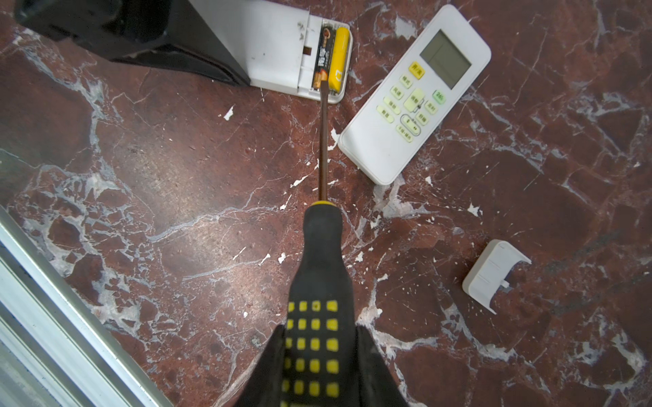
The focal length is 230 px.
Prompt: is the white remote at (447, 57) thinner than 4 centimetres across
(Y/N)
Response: N

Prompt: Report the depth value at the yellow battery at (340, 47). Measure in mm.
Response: That's 172 millimetres.

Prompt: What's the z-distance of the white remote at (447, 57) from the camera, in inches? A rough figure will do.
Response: Looks like 7 inches.

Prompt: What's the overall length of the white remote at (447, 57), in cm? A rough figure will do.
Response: About 13 centimetres, I think.

